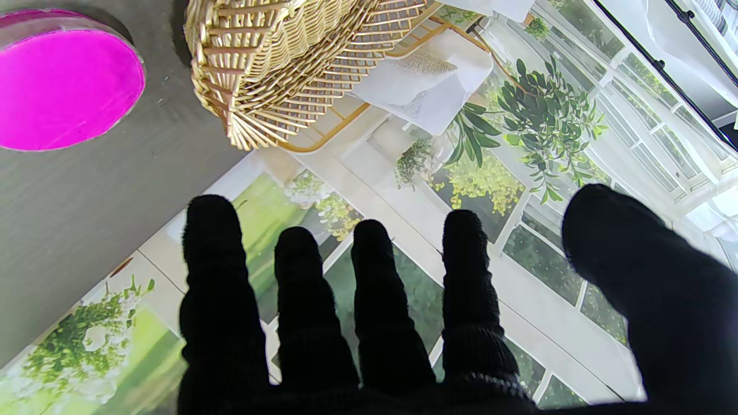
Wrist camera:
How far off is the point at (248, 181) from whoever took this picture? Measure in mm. That's 518mm.
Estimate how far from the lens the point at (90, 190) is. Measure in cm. Depth: 28.4cm.
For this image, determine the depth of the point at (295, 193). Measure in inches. Estimated at 20.9in.
